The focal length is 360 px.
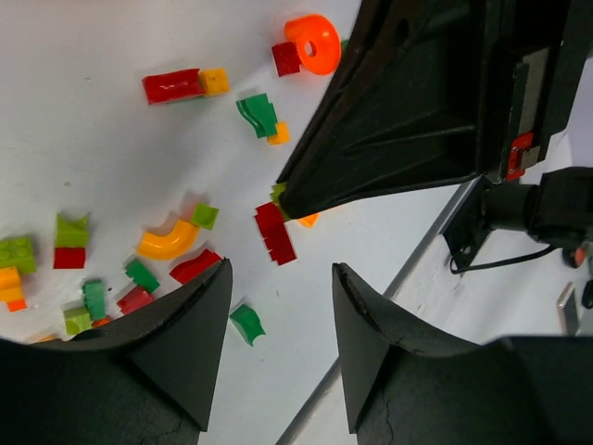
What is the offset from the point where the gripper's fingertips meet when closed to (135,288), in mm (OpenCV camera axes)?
(-101, 25, 92)

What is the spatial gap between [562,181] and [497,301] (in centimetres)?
24.8

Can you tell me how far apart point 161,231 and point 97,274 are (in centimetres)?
4.8

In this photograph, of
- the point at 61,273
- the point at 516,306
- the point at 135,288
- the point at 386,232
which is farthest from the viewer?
the point at 516,306

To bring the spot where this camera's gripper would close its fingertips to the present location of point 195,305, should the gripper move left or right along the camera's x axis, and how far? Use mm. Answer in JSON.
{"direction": "left", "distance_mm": 23}

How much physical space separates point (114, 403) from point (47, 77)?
21.5 centimetres

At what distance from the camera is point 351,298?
0.11 meters

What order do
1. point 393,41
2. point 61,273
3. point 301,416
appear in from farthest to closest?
point 301,416
point 61,273
point 393,41

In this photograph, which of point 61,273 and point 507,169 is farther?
point 61,273

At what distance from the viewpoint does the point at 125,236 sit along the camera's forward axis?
239mm

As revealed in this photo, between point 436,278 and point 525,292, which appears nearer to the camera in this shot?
point 436,278

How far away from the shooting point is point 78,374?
0.162 feet

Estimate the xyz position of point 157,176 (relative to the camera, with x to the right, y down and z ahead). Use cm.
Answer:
(-9.4, -3.3, 24.7)

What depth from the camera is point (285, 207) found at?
153 mm

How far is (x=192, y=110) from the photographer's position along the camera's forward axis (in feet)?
0.84

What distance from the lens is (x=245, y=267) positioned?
295mm

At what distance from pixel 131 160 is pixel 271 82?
127 millimetres

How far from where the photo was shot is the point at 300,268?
330mm

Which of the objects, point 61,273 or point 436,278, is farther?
point 436,278

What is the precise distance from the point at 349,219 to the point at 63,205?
241 mm

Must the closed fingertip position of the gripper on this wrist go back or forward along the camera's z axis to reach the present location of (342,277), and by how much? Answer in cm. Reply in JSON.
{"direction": "back", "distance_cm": 1.8}

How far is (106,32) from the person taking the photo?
0.22 m

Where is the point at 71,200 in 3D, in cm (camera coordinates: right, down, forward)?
(-13.6, -1.5, 21.8)

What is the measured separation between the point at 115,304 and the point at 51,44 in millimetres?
160

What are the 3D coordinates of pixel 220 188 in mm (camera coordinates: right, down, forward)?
(-56, -27, 276)

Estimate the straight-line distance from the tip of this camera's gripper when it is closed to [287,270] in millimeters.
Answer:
174

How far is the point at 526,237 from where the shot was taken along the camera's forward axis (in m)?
0.62
